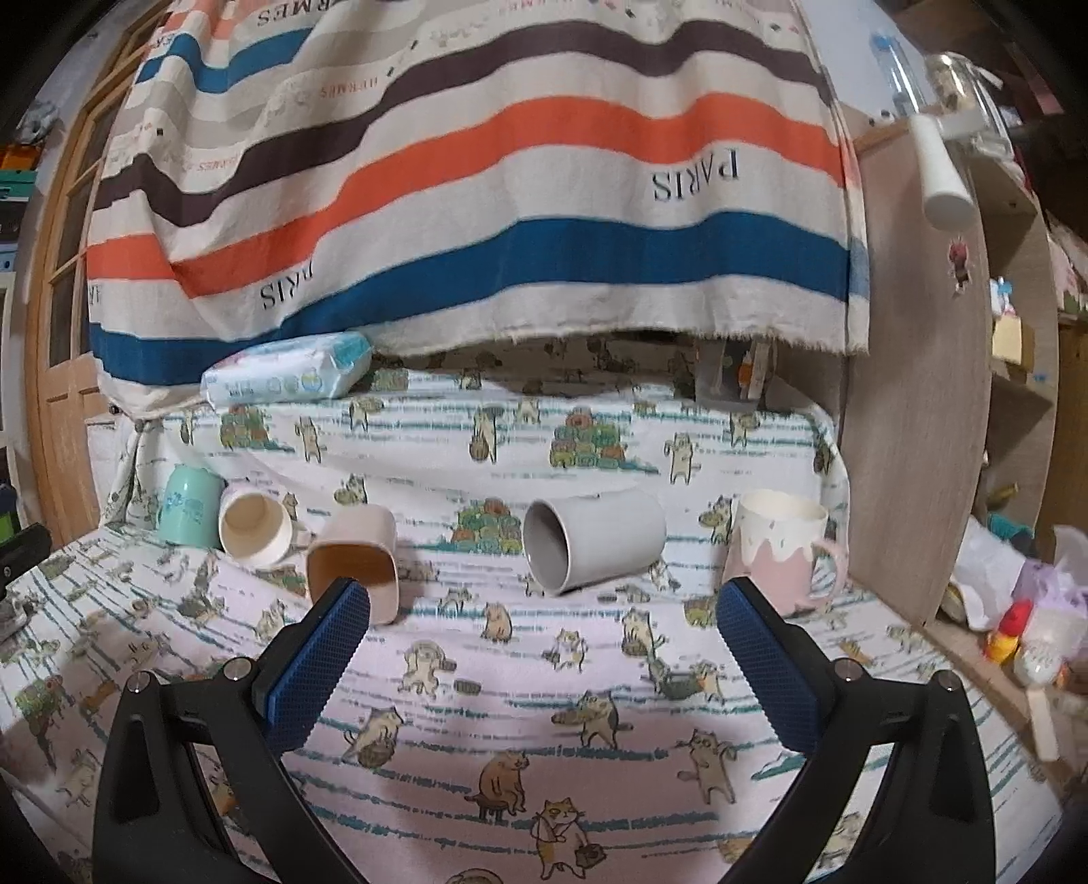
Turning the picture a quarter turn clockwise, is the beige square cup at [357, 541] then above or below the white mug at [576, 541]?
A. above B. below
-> A
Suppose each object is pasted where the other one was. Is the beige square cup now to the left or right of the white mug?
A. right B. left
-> A
